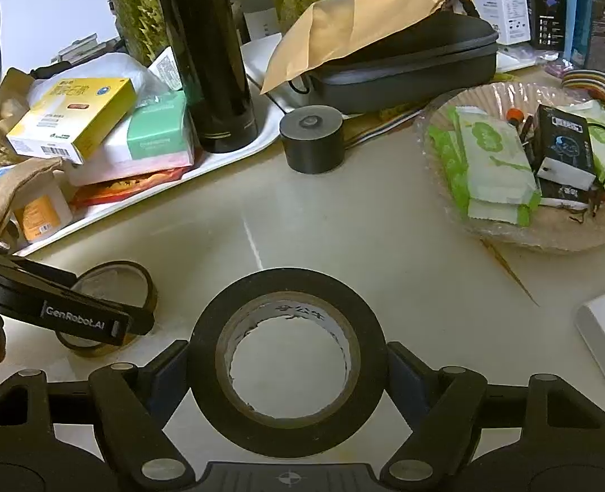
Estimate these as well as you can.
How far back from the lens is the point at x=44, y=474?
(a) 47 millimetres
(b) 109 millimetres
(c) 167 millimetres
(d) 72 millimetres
(a)
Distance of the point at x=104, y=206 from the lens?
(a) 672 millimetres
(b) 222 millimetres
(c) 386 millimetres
(c)
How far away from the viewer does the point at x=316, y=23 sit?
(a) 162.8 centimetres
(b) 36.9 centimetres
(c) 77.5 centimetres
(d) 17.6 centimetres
(b)
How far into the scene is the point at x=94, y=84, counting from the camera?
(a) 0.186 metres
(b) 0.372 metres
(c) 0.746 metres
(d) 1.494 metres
(b)
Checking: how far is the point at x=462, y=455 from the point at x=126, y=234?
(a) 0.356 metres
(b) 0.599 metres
(a)
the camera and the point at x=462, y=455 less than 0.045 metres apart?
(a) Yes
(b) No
(b)
